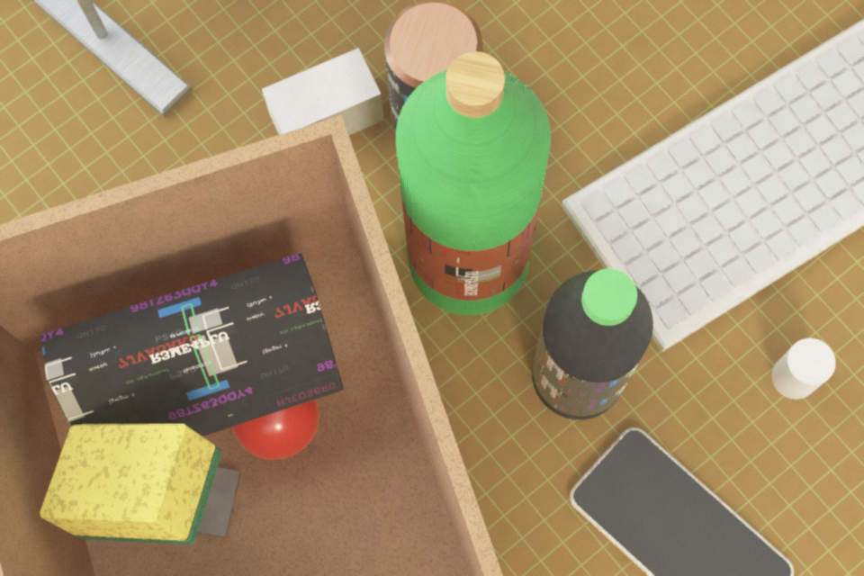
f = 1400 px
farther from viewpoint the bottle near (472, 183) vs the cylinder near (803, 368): the cylinder
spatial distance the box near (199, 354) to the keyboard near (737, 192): 40.9 cm
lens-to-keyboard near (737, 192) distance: 101.3 cm
